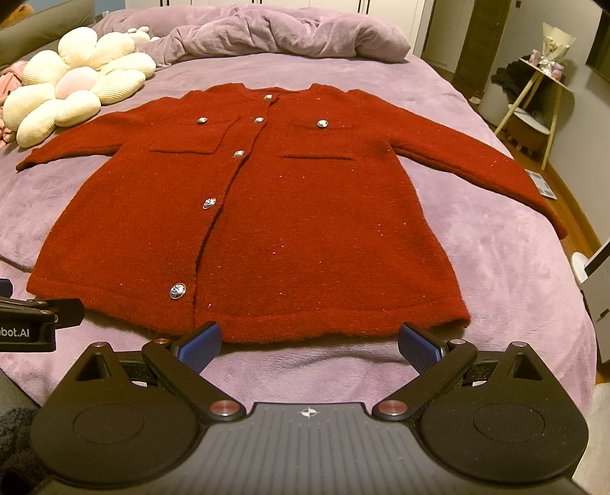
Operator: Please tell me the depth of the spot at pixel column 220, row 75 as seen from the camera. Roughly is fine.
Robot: roughly 670 mm
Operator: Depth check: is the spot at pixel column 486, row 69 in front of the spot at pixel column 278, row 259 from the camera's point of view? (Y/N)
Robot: N
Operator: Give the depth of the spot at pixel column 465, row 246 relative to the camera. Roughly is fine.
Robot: roughly 308 mm
